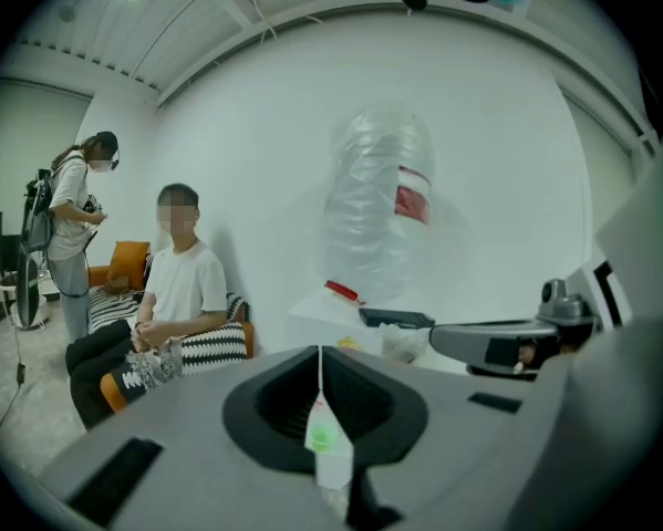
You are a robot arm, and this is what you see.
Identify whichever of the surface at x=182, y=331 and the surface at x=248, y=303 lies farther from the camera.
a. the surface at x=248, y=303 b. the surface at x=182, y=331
a
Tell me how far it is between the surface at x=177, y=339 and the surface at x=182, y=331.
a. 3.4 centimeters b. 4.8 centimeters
a
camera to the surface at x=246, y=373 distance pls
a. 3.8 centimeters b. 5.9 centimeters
b
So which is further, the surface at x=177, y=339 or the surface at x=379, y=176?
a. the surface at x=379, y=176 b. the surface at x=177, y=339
b
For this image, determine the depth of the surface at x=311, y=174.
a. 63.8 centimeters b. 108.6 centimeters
a
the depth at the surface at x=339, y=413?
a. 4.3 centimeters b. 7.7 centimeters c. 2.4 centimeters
b
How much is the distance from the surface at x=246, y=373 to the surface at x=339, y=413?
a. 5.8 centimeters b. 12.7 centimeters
a
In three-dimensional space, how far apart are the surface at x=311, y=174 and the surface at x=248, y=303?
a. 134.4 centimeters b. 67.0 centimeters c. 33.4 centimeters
b
